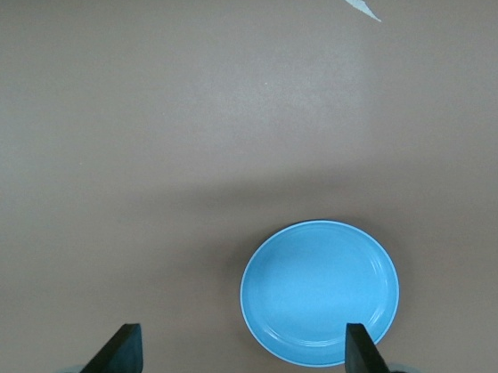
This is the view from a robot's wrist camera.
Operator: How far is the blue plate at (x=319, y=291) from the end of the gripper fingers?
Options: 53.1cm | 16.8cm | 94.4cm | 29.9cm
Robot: 29.9cm
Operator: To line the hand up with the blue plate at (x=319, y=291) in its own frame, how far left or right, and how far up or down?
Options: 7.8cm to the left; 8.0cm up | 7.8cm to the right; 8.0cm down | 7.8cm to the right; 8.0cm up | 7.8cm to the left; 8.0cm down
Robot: 7.8cm to the right; 8.0cm down
